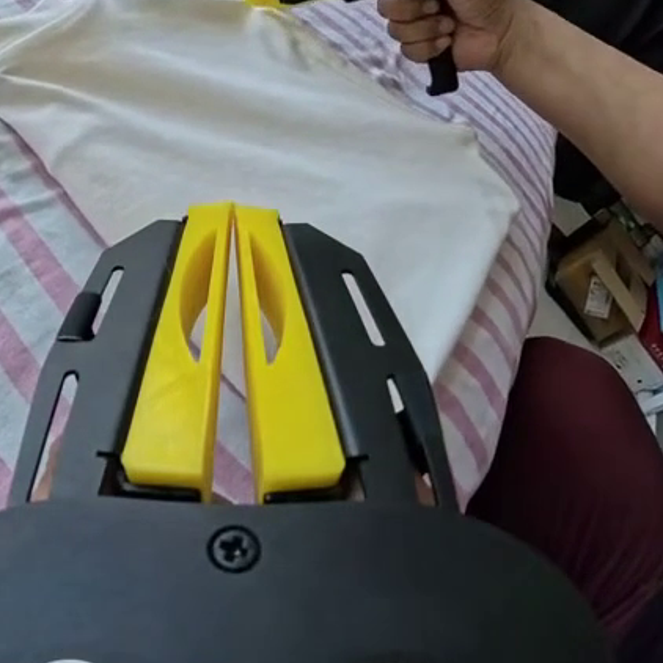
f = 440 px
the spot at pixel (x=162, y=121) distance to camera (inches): 11.3
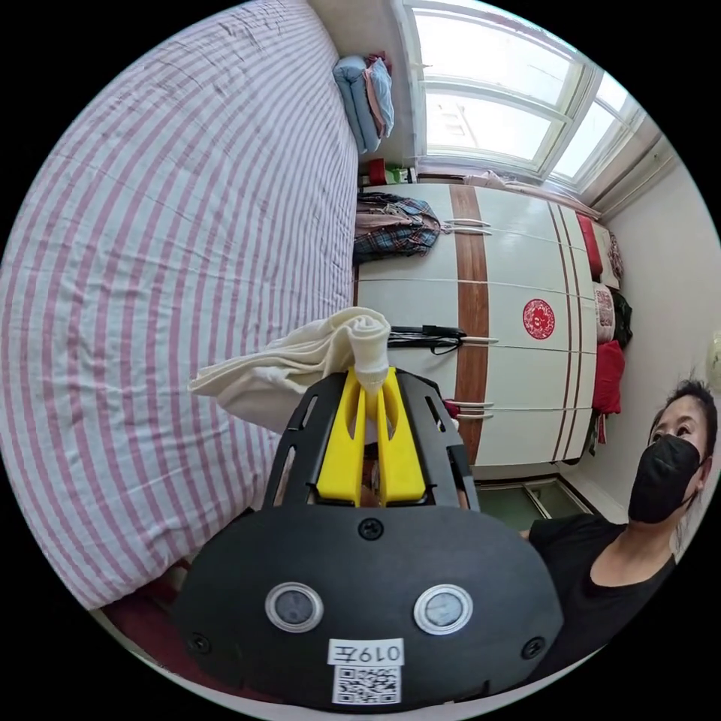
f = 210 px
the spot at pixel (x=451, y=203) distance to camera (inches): 72.0
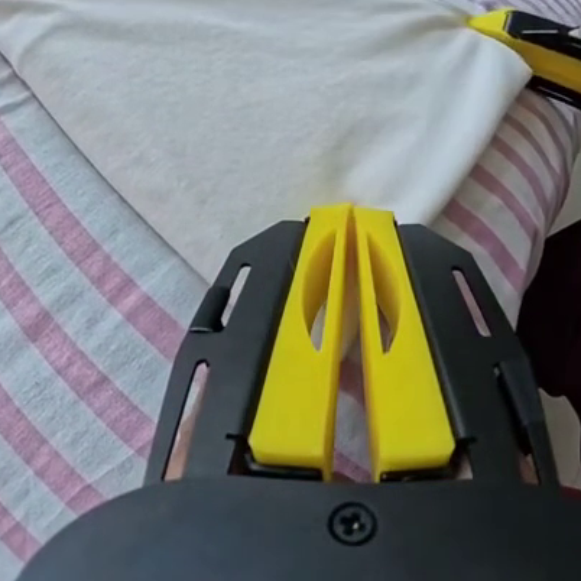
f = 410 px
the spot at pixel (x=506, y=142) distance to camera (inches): 12.0
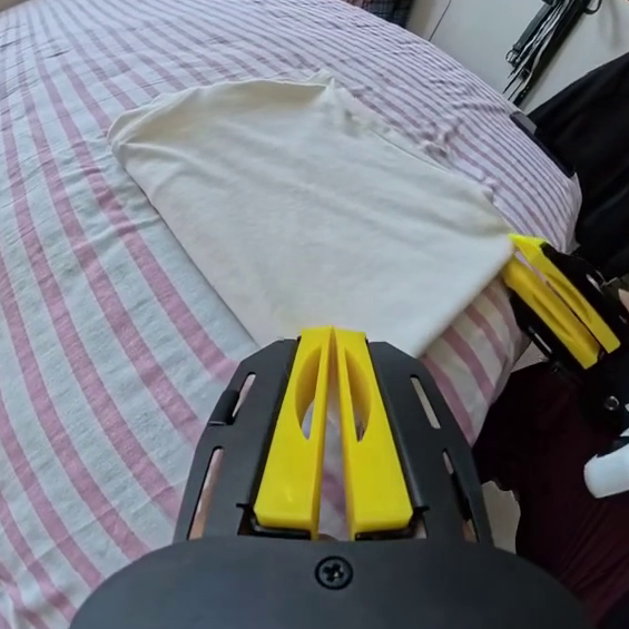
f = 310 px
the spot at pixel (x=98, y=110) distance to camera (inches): 13.8
